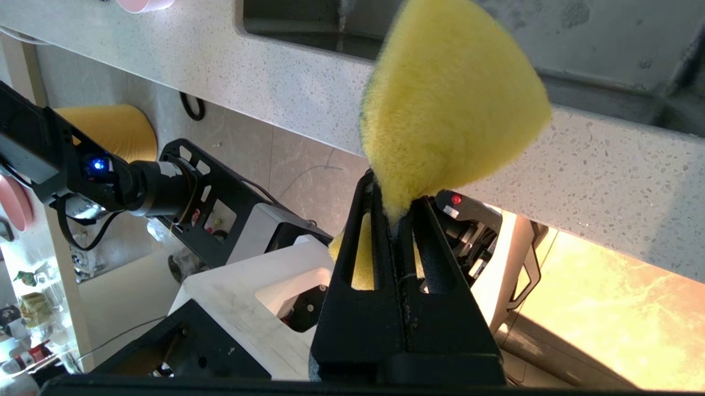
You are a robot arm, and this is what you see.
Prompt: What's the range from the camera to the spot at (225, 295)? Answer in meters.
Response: 0.30 m

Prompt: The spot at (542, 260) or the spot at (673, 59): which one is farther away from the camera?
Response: the spot at (542, 260)

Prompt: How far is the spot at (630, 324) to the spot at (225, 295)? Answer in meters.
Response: 1.29 m

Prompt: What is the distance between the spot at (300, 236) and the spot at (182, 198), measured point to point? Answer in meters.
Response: 0.21 m

